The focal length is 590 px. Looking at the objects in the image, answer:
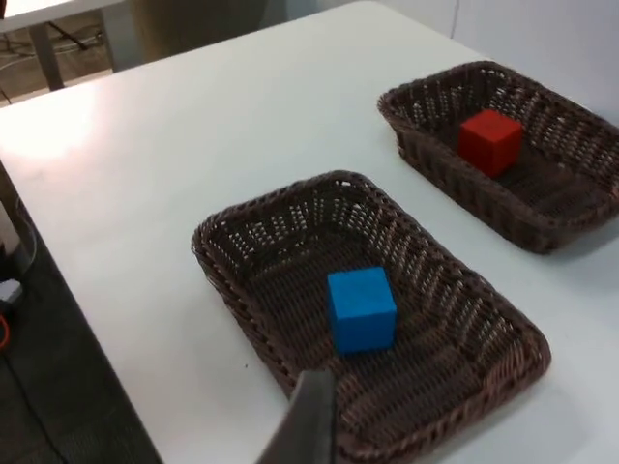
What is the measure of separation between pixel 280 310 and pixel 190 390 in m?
0.106

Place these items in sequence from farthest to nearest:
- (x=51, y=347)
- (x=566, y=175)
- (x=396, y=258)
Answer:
(x=51, y=347) → (x=566, y=175) → (x=396, y=258)

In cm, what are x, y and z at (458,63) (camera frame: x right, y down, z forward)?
(23.0, -28.3, 90.5)

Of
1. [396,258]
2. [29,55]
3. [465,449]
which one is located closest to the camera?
[465,449]

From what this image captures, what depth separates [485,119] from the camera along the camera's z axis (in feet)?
2.160

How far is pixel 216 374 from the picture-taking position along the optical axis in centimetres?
50.1

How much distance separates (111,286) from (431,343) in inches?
12.15

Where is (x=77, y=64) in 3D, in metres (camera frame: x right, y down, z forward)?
(-0.969, -0.777, 2.504)

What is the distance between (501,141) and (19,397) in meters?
1.218

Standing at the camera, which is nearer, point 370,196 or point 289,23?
point 370,196

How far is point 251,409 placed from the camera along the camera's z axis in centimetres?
47.7

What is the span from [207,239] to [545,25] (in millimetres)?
577

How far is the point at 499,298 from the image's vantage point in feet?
1.557

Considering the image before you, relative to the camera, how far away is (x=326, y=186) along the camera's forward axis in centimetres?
59.5

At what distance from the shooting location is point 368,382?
480 mm

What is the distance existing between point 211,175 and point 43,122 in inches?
10.48

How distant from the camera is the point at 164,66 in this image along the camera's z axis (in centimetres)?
90.5

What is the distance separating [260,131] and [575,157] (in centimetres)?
38.2

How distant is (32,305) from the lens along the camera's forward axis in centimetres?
155.5

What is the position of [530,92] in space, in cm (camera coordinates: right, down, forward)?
(26.5, -18.7, 71.0)

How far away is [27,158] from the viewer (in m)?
0.733

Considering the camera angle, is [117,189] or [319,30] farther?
[319,30]

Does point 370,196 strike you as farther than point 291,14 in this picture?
No
